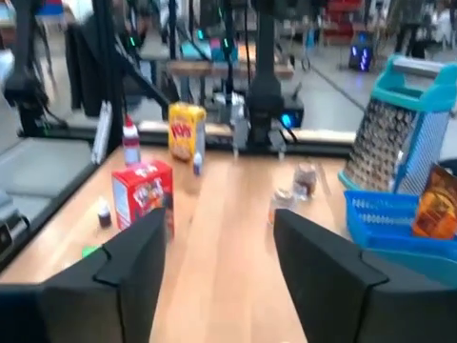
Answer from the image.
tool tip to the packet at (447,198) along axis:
267 mm
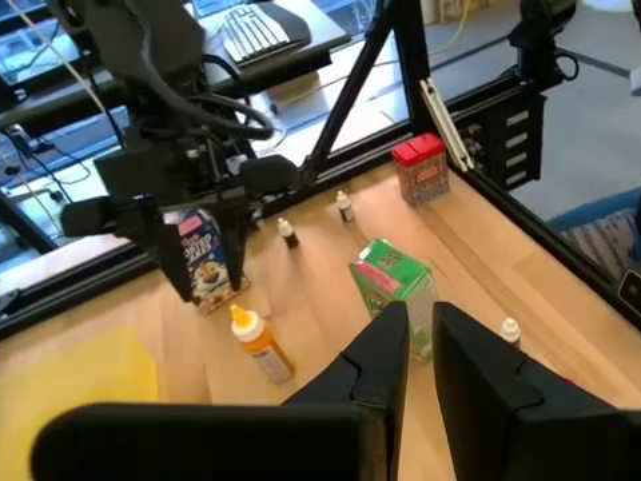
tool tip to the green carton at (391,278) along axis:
252 mm
